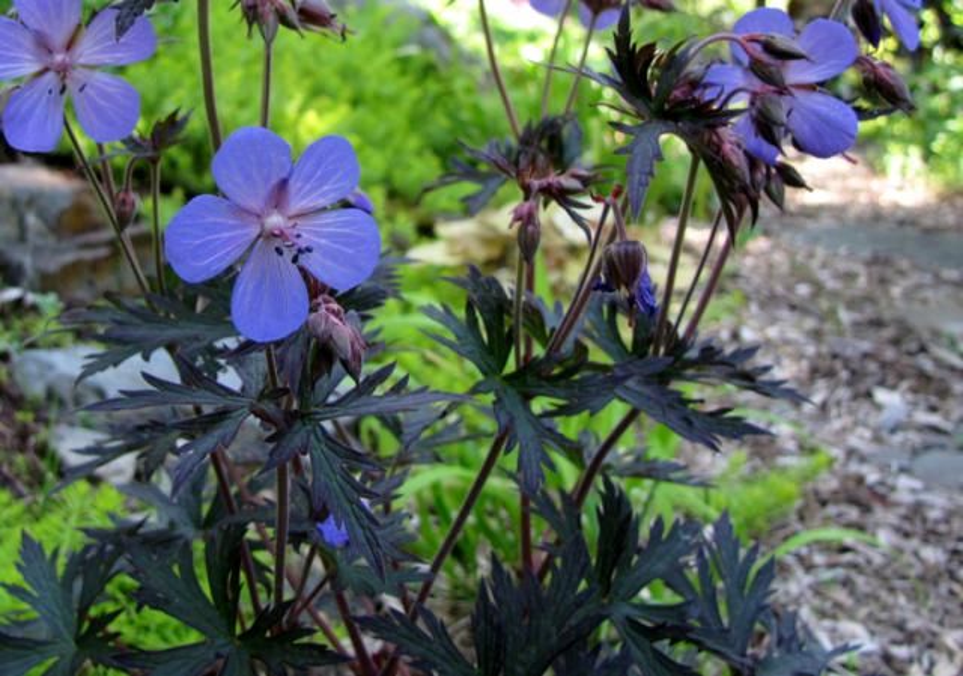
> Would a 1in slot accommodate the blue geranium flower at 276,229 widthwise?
no
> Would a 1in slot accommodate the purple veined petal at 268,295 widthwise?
yes
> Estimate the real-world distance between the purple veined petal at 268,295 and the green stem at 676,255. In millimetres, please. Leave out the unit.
111
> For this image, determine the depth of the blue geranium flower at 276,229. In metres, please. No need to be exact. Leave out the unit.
0.29
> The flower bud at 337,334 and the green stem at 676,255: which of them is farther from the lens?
green stem
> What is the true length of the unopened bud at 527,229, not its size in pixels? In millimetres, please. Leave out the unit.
13
